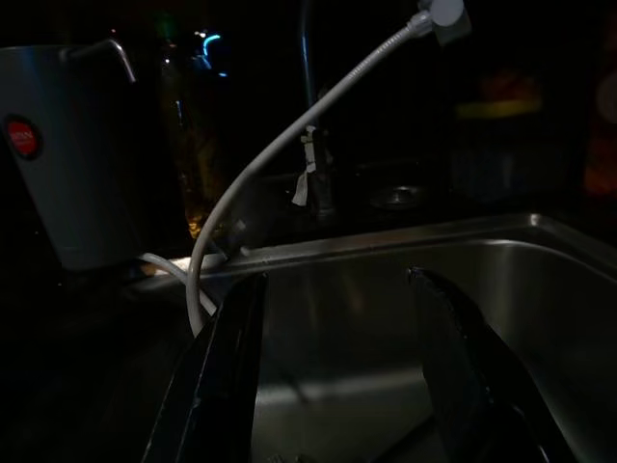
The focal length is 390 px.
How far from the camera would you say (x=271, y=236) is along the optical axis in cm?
51.5

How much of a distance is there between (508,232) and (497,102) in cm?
16.0

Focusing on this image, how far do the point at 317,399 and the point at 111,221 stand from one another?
34.4cm

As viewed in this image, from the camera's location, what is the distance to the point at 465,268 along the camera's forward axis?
0.477m

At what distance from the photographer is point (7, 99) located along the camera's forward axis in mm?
398

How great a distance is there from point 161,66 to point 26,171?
7.53 inches

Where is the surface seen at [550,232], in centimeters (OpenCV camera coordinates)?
(28.7, 1.3, 45.8)

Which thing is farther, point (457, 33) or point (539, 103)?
point (539, 103)

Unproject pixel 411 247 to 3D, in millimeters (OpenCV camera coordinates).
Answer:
(125, 31, 475)

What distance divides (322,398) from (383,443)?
95 millimetres

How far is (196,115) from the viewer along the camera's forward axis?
0.474 meters

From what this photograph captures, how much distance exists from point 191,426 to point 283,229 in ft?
1.524

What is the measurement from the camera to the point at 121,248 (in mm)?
473

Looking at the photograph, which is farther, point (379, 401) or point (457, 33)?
point (379, 401)

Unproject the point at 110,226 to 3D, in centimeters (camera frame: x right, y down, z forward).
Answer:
(-23.6, 0.5, 45.8)

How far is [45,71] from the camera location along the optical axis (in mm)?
390

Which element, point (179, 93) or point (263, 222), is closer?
point (179, 93)

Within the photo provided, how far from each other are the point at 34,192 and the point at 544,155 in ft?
2.021

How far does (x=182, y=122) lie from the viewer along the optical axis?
0.468 meters

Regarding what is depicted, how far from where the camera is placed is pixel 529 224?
1.583ft

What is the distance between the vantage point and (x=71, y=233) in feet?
1.473
